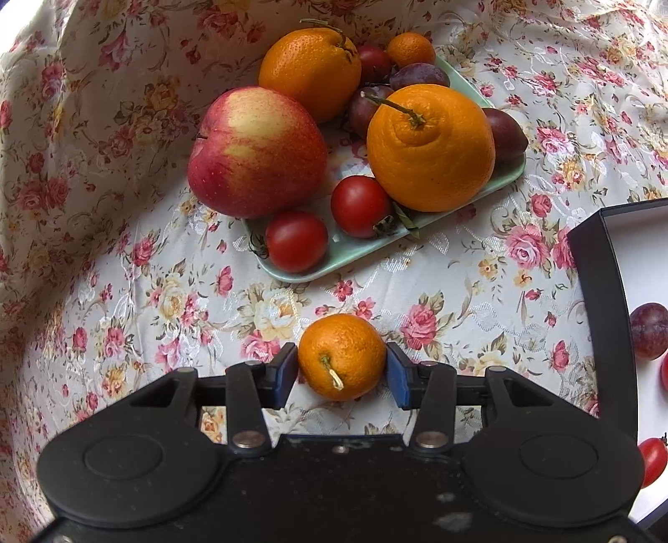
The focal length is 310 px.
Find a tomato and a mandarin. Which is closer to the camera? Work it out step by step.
Tomato: pixel (360, 204), depth ~ 15.6 cm
Mandarin: pixel (342, 351), depth ~ 12.0 cm
Comparison: 12.0 < 15.6
Answer: mandarin
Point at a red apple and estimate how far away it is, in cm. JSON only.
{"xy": [258, 157], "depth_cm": 12.8}
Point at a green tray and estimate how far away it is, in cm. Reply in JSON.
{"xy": [346, 161], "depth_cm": 19.4}
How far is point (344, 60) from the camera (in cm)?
15.1
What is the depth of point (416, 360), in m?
0.159
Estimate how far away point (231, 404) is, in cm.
6.8
